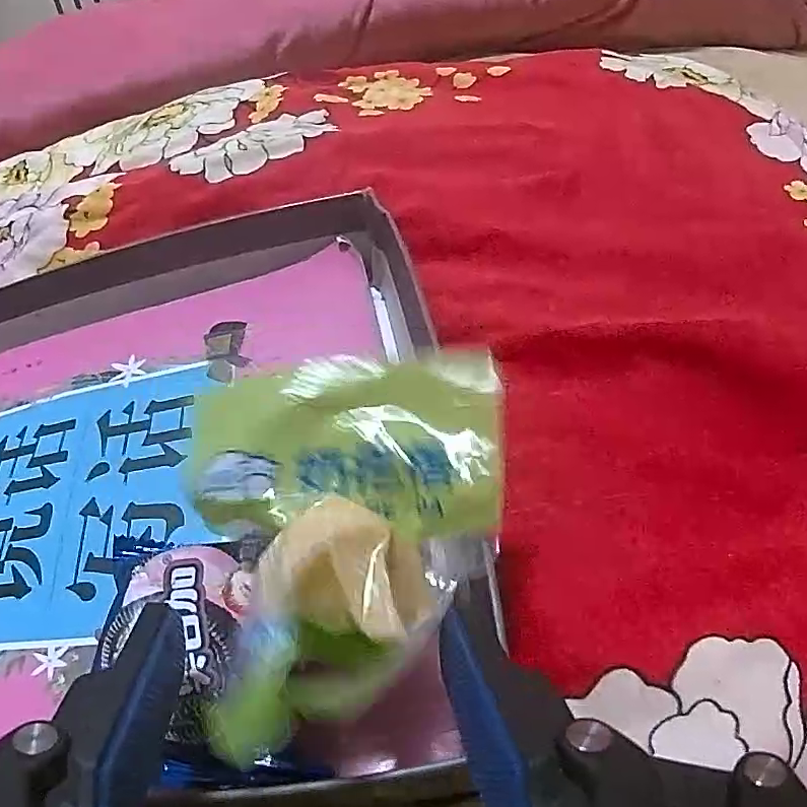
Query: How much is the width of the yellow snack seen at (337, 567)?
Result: 2.2 cm
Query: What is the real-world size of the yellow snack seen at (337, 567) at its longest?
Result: 3.1 cm
